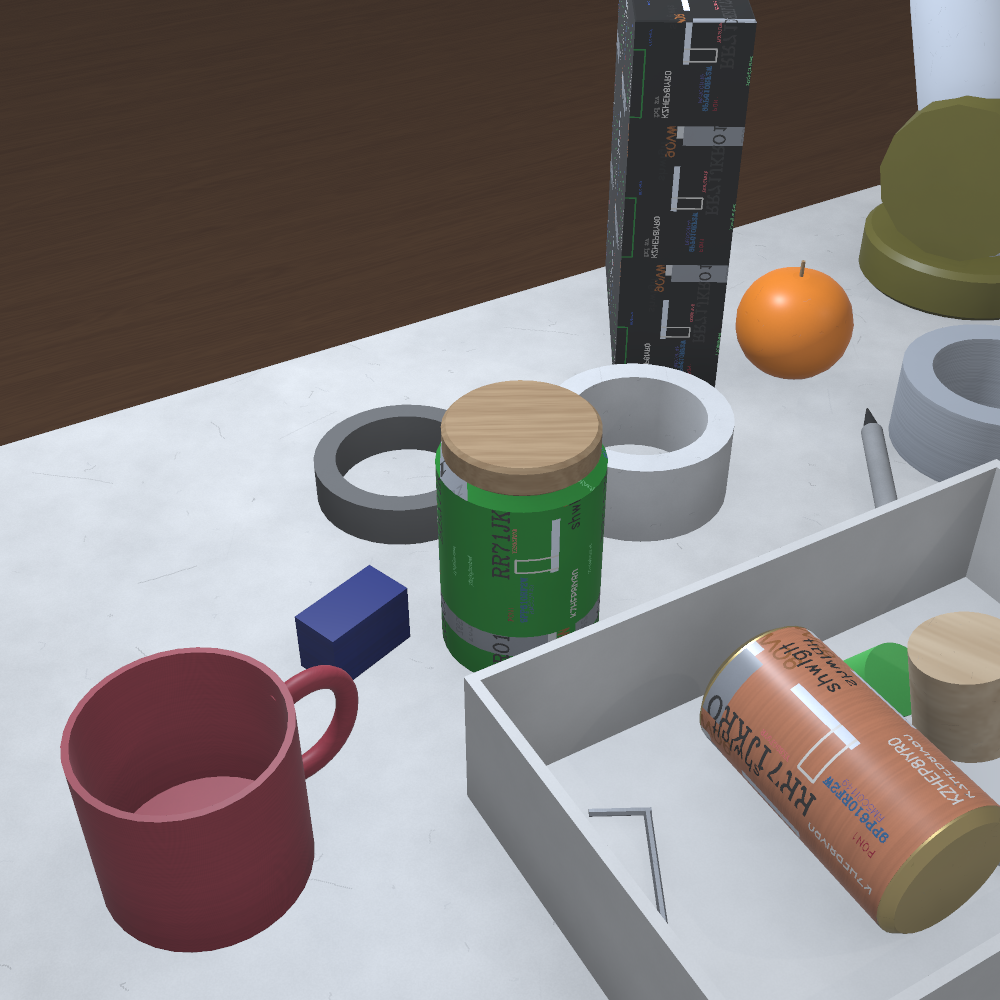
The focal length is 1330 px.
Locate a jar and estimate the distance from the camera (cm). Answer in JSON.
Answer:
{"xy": [518, 519], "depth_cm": 57.4}

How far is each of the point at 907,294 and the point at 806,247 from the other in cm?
10.5

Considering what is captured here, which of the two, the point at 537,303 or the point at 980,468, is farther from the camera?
the point at 537,303

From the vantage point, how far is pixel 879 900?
1.648 ft

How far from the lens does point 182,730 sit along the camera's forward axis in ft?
1.88

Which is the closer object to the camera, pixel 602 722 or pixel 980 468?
pixel 602 722

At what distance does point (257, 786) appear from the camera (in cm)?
49.2

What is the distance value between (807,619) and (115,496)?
391 mm

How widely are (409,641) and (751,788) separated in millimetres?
184

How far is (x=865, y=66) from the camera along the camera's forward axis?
336.9cm

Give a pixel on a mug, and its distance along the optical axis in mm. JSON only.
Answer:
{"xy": [190, 761], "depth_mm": 586}

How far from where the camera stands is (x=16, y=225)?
269.6 cm

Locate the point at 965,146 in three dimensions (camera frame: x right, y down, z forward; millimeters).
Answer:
(297, -226, 851)

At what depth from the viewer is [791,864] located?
21.99 inches

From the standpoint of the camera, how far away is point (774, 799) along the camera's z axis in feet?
1.80

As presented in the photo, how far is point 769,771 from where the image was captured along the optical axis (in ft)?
1.79

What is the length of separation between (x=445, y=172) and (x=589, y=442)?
2412 millimetres

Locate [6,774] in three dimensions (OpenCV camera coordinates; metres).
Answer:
(-0.223, 0.124, 0.602)

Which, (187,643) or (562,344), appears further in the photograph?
(562,344)
